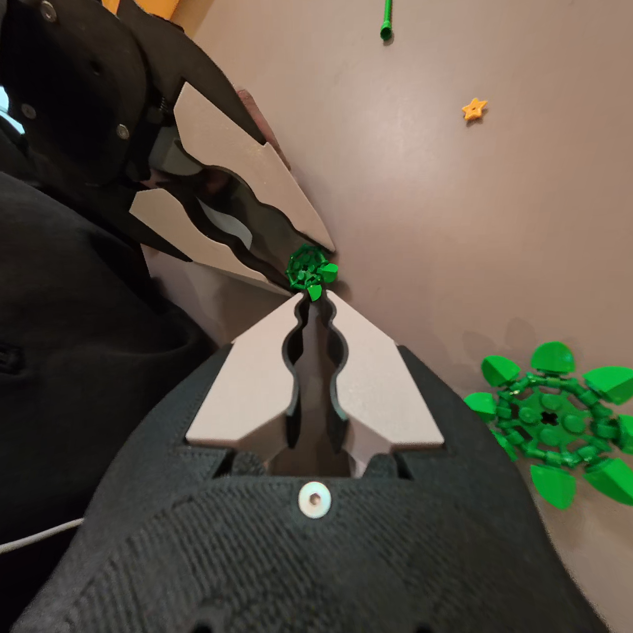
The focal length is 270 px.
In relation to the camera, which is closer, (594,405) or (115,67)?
(594,405)

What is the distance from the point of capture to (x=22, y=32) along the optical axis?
0.354ft

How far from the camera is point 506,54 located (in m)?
0.124

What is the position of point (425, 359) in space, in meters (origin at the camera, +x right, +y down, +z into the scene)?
(0.052, 0.021, 0.128)

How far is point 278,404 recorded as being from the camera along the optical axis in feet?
0.237

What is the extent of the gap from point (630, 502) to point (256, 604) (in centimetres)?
10.0

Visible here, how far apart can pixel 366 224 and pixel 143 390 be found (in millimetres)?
159

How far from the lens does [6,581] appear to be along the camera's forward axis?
98mm

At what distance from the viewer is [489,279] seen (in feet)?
0.385

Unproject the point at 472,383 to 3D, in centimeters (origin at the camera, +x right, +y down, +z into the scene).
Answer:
(6.8, 2.9, 11.6)

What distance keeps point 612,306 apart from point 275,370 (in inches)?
4.82

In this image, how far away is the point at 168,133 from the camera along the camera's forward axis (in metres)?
0.140

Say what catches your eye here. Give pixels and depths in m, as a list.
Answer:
- large green wheel [561, 421]: 0.085 m

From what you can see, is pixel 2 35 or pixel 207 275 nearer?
pixel 2 35

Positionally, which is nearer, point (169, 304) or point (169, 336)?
point (169, 336)

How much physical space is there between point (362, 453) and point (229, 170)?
137 mm

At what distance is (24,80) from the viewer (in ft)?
0.382

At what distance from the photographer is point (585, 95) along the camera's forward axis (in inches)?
4.22
